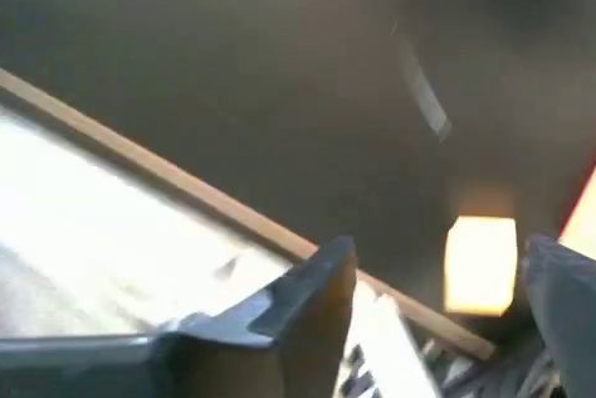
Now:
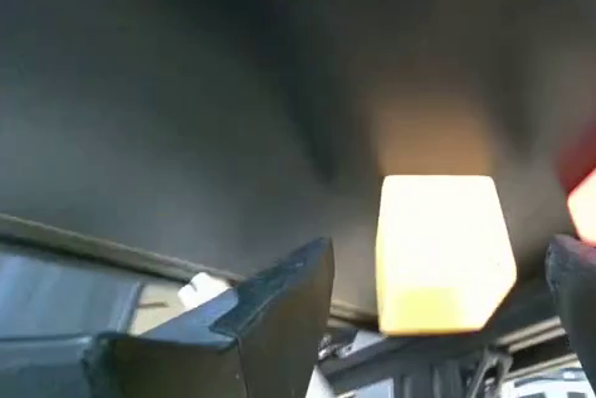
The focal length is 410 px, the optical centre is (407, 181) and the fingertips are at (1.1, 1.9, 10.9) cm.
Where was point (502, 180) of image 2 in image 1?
[518, 221]
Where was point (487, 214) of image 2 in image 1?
[507, 242]
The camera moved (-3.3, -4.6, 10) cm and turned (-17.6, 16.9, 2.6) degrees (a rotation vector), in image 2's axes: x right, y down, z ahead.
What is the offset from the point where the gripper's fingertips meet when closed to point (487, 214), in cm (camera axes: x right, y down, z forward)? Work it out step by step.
Match in image 1: (507, 242)
Lens distortion: small
Corrected for the turn = (507, 242) rotated by (17.6, -16.9, -2.6) degrees = (383, 112)
Parallax in x = 383 - 487 = -104 px
Pixels from centre = 383 - 407 = -24 px
Depth = (focal length · move right - pixels from centre · move ahead) / parallax = (410 · (-3.3) - (-24) · 10) / (-104) = (-1353 - (-240)) / (-104) = -1113 / (-104) = 10.7 cm
Right of the camera = (x - centre x) · depth / focal length = (487 - 407) · 10.7 / 410 = 2.1 cm
Down from the camera = (y - centre y) · depth / focal length = (214 - 181) · 10.7 / 410 = 0.9 cm
From the fingertips = (right, down, depth) - fingertips = (2.1, 0.9, 10.7) - (1.1, 1.9, 10.9) = (1.0, -1.0, -0.2) cm
If I closed now, would that point be between the fingertips? yes
